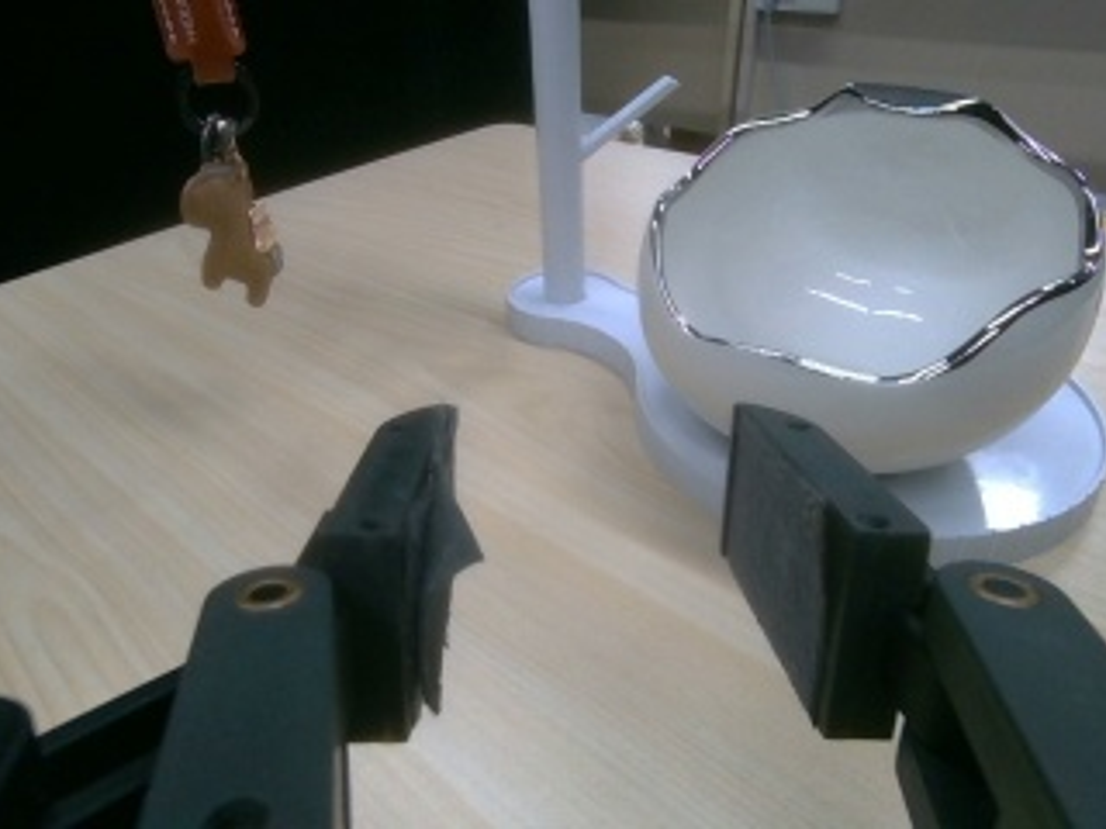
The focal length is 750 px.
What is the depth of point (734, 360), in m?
0.21
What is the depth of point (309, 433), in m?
0.31
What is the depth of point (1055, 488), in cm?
24.0
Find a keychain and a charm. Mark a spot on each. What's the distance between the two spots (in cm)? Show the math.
Keychain: at (216, 43), depth ~ 24.3 cm
Charm: at (216, 198), depth ~ 25.7 cm
Offset across the image ~ 4.7 cm
Depth offset = 25.7 - 24.3 = 1.4 cm
Distance = sqrt(offset across the image**2 + depth offset**2) = sqrt(4.7**2 + 1.4**2) = 4.9 cm
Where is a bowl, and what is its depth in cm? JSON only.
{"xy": [872, 271], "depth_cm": 27.8}
